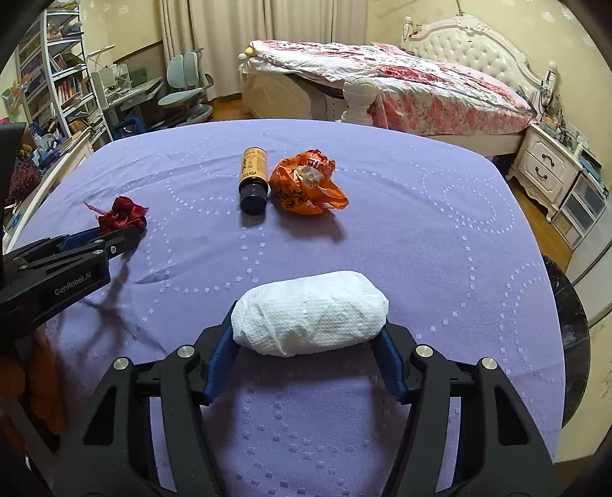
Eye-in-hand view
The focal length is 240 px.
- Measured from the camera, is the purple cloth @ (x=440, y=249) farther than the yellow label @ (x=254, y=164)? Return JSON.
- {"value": false}
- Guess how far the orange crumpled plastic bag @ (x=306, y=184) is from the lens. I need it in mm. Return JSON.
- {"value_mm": 148}
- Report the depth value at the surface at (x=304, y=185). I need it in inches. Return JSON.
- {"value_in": 5.8}
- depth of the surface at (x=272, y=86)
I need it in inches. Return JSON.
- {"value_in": 44.6}
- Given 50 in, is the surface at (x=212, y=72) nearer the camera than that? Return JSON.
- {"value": false}
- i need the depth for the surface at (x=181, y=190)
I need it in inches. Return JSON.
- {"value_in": 7.9}
